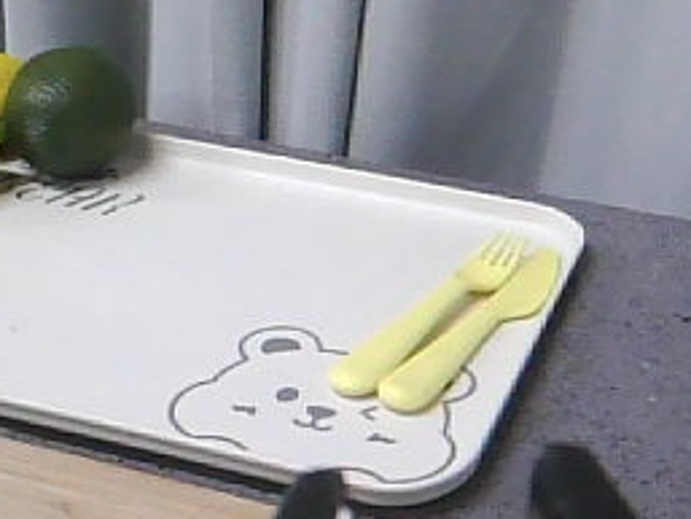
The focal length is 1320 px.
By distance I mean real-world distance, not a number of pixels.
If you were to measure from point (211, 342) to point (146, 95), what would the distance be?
12.39 inches

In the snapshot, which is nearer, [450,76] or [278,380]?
[278,380]

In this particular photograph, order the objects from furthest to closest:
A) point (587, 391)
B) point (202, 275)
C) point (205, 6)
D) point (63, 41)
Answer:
point (63, 41), point (205, 6), point (202, 275), point (587, 391)

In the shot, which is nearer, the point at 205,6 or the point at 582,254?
the point at 582,254

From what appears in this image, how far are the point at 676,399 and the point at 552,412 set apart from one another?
5.5 centimetres

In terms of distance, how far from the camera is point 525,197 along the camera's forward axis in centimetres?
74.3

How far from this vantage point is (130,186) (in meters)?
0.711

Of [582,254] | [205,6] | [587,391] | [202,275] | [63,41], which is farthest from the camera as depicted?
[63,41]

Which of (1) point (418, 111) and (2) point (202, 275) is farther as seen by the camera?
(1) point (418, 111)

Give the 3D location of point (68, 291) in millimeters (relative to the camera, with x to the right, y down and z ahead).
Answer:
(-124, 14, 607)

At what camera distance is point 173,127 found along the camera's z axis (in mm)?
796

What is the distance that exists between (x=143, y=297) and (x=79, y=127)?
4.94 inches

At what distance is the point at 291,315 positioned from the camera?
23.38 inches

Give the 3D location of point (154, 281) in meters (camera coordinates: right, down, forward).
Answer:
(-0.088, 0.010, 0.620)

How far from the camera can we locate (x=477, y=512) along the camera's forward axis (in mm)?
477

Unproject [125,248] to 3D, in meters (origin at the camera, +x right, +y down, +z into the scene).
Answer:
(-0.106, -0.005, 0.647)

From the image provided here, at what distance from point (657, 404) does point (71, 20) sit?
458 millimetres

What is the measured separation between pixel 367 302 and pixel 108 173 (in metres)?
0.194

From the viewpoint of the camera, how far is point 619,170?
763 millimetres

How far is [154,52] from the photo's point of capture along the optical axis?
0.807m

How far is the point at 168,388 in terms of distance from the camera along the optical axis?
1.767 ft

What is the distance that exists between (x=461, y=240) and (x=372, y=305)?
84mm

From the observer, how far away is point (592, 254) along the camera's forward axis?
667mm
